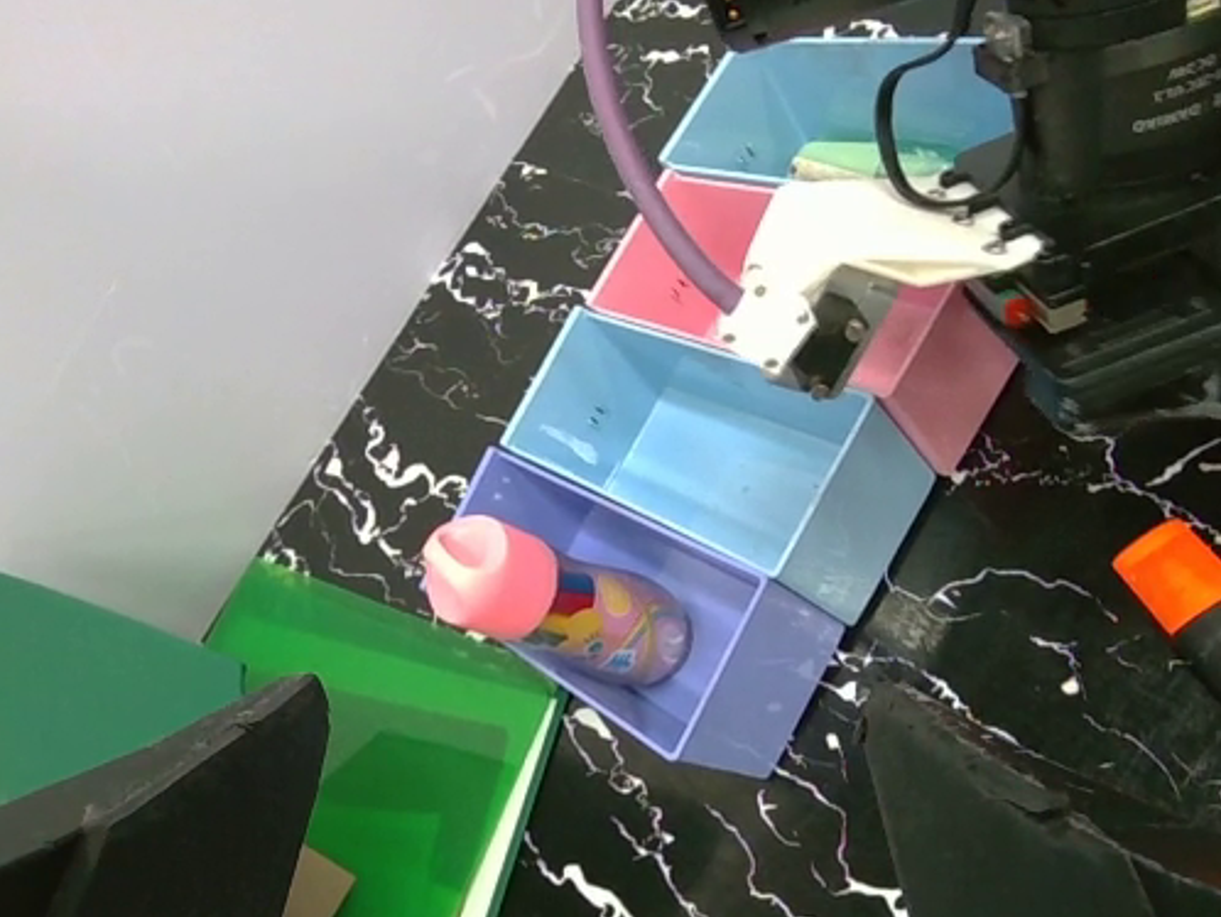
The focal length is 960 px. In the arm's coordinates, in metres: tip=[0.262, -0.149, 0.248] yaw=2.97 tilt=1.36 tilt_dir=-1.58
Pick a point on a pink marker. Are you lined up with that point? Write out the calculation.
Pink marker: pixel (496, 584)
Where the gripper would land, going straight down: (1013, 885)
Error right in the picture ~ -0.128 m
Error up in the picture ~ 0.098 m
Picture right, in the arm's axes = (cos(yaw), sin(yaw)) = (cos(2.97), sin(2.97)) = (-0.985, 0.171)
Picture up, in the arm's axes = (-sin(yaw), cos(yaw)) = (-0.171, -0.985)
Move = error right * picture right + error up * picture up = -0.128 * (-0.985, 0.171) + 0.098 * (-0.171, -0.985) = (0.109, -0.118) m
New position = tip + move = (0.262, -0.149) + (0.109, -0.118) = (0.371, -0.267) m
Distance to move = sqrt(0.109**2 + (-0.118)**2) = 0.161 m
Lined up (within 0.02 m)? 0.161 >= 0.02, so no
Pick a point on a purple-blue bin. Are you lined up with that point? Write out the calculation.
Purple-blue bin: pixel (726, 714)
Where the gripper would land, going straight down: (1013, 885)
Error right in the picture ~ -0.077 m
Error up in the picture ~ 0.060 m
Picture right, in the arm's axes = (cos(yaw), sin(yaw)) = (cos(2.97), sin(2.97)) = (-0.985, 0.171)
Picture up, in the arm's axes = (-sin(yaw), cos(yaw)) = (-0.171, -0.985)
Move = error right * picture right + error up * picture up = -0.077 * (-0.985, 0.171) + 0.060 * (-0.171, -0.985) = (0.066, -0.072) m
New position = tip + move = (0.262, -0.149) + (0.066, -0.072) = (0.328, -0.221) m
Distance to move = sqrt(0.066**2 + (-0.072)**2) = 0.098 m
Lined up (within 0.02 m)? 0.098 >= 0.02, so no
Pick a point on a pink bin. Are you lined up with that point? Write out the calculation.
Pink bin: pixel (937, 366)
Where the gripper would land, going straight down: (1013, 885)
Error right in the picture ~ 0.017 m, after correcting for the viewing angle (in raw pixels, the point is left of the landing spot)
Error up in the picture ~ 0.172 m
Picture right, in the arm's axes = (cos(yaw), sin(yaw)) = (cos(2.97), sin(2.97)) = (-0.985, 0.171)
Picture up, in the arm's axes = (-sin(yaw), cos(yaw)) = (-0.171, -0.985)
Move = error right * picture right + error up * picture up = 0.017 * (-0.985, 0.171) + 0.172 * (-0.171, -0.985) = (-0.046, -0.167) m
New position = tip + move = (0.262, -0.149) + (-0.046, -0.167) = (0.216, -0.316) m
Distance to move = sqrt((-0.046)**2 + (-0.167)**2) = 0.173 m
Lined up (within 0.02 m)? 0.173 >= 0.02, so no
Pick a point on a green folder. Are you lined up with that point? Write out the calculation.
Green folder: pixel (442, 719)
Where the gripper would land, going straight down: (1013, 885)
Error right in the picture ~ -0.276 m
Error up in the picture ~ 0.104 m
Picture right, in the arm's axes = (cos(yaw), sin(yaw)) = (cos(2.97), sin(2.97)) = (-0.985, 0.171)
Picture up, in the arm's axes = (-sin(yaw), cos(yaw)) = (-0.171, -0.985)
Move = error right * picture right + error up * picture up = -0.276 * (-0.985, 0.171) + 0.104 * (-0.171, -0.985) = (0.254, -0.150) m
New position = tip + move = (0.262, -0.149) + (0.254, -0.150) = (0.516, -0.299) m
Distance to move = sqrt(0.254**2 + (-0.150)**2) = 0.295 m
Lined up (within 0.02 m)? 0.295 >= 0.02, so no
